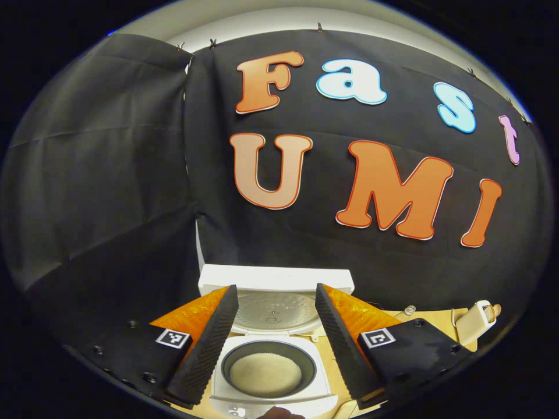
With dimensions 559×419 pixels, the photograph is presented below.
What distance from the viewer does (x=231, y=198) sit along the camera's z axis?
2.787ft

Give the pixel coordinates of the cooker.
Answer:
(273, 372)

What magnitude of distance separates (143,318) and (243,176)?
2.981 ft

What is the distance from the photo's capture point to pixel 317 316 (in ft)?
1.060

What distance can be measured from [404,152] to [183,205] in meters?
0.940

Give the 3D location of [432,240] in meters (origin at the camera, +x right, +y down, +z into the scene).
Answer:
(0.524, 0.113, 0.467)

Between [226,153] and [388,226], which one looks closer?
[388,226]

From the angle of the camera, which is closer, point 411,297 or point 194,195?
point 411,297

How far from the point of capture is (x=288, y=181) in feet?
2.205

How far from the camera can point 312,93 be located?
533 mm

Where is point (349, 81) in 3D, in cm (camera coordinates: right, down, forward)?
(24.3, -49.9, 46.4)

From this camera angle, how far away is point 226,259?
0.984 m

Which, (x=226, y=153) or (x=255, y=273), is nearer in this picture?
(x=255, y=273)

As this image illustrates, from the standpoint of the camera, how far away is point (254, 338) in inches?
13.98

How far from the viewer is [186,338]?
0.190 ft

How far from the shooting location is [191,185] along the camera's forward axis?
87.8 centimetres

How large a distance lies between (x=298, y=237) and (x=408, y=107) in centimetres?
68.2

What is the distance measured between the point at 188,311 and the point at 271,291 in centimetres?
16.6
